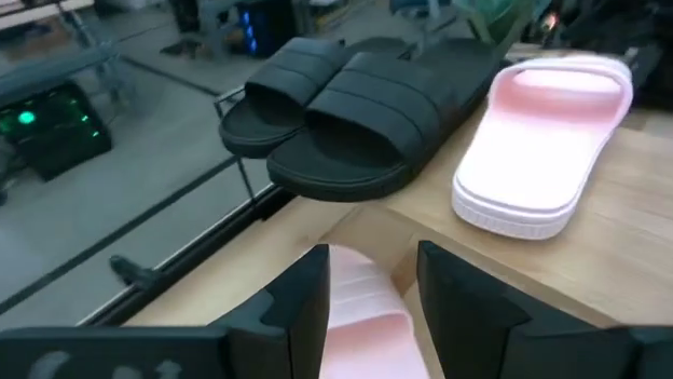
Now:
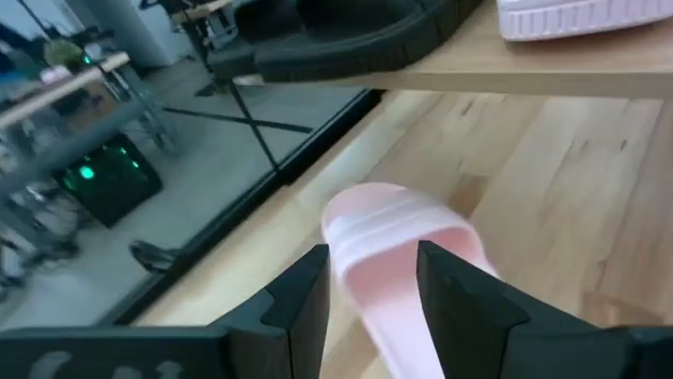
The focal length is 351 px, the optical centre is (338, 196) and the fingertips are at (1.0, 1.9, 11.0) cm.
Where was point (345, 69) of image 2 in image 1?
[333, 197]
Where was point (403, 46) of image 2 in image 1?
[382, 187]
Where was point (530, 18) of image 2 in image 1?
[469, 211]
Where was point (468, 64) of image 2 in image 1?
[423, 214]
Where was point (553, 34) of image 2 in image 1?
[481, 226]
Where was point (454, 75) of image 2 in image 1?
[414, 221]
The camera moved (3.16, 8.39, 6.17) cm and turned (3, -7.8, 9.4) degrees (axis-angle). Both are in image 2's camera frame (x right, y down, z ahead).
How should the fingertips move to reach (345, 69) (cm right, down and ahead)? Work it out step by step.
In image 1: (333, 197)
Lens distortion: small
Corrected for the turn = (333, 197) rotated by (-3, 7.8, -9.4) degrees = (383, 212)
Disparity in y = 212 - 69 = 143 px
Pixels from centre = 212 - 196 = 16 px
Depth = (focal length * move down - pixels from centre * move ahead) / disparity = (351 * 8.39 - 16 * 6.17) / 143 = (2944.89 - 98.72) / 143 = 2846.17 / 143 = 19.9 cm
Right of the camera = (x - centre x) * depth / focal length = (345 - 338) * 19.9 / 351 = 0.4 cm
Down from the camera = (y - centre y) * depth / focal length = (69 - 196) * 19.9 / 351 = -7.2 cm
From the fingertips = (right, down, depth) - fingertips = (0.4, -7.2, 19.9) - (1.0, 1.9, 11.0) = (-0.6, -9.1, 8.9) cm
Between the fingers? no
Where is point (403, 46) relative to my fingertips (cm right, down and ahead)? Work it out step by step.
In image 1: (382, 187)
Lens distortion: small
Corrected for the turn = (382, 187) rotated by (-3, 7.8, -9.4) degrees = (431, 194)
Disparity in y = 194 - 46 = 148 px
Pixels from centre = 194 - 196 = -2 px
Depth = (focal length * move down - pixels from centre * move ahead) / disparity = (351 * 8.39 - (-2) * 6.17) / 148 = (2944.89 - (-12.34)) / 148 = 2957.23 / 148 = 20.0 cm
Right of the camera = (x - centre x) * depth / focal length = (403 - 338) * 20.0 / 351 = 3.7 cm
Down from the camera = (y - centre y) * depth / focal length = (46 - 196) * 20.0 / 351 = -8.5 cm
From the fingertips = (right, down, depth) - fingertips = (3.7, -8.5, 20.0) - (1.0, 1.9, 11.0) = (2.7, -10.4, 9.0) cm
Between the fingers? no
